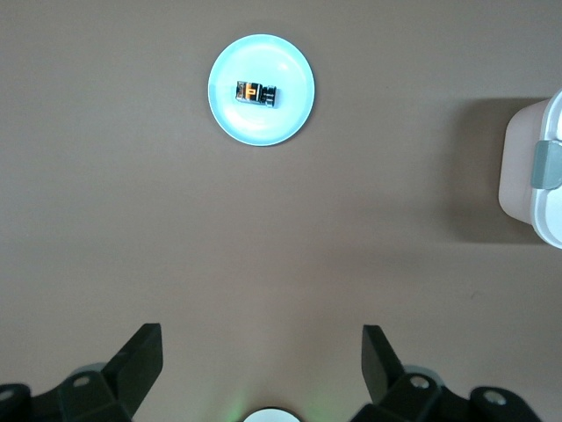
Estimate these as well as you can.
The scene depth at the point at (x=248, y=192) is 63.6 cm.
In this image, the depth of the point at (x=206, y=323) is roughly 68.5 cm.
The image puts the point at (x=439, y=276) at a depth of 64.4 cm.
